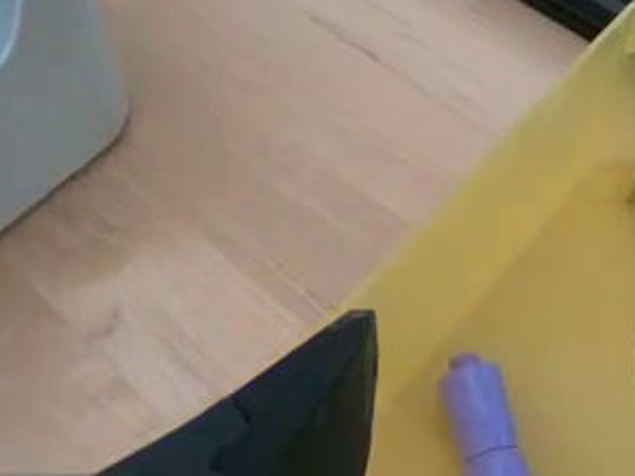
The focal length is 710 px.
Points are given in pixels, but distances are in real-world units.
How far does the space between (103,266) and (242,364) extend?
58 mm

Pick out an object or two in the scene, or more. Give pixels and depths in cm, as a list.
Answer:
- yellow tray (605, 190): 22.8 cm
- purple marker (496, 474): 17.2 cm

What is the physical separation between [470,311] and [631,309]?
51 mm

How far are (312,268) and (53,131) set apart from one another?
8.9cm

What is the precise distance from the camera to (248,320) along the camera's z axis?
0.728 ft

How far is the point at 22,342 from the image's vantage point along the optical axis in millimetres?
227

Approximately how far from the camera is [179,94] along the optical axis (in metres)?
0.268

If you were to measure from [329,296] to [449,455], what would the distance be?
6.0cm

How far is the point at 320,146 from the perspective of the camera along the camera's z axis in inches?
9.85

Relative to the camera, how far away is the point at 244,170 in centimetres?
24.9

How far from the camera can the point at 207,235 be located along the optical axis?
23.8cm

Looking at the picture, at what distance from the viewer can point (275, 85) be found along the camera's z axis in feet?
0.870

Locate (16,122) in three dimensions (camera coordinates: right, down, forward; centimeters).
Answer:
(-8.4, -3.3, 21.5)

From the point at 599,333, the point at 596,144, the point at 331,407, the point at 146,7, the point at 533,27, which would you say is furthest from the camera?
the point at 146,7

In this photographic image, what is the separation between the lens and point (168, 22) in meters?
0.286

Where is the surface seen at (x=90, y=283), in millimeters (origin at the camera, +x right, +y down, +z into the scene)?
(-69, 14, 234)

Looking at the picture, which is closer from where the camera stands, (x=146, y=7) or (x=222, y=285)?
(x=222, y=285)

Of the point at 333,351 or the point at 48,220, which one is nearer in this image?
the point at 333,351
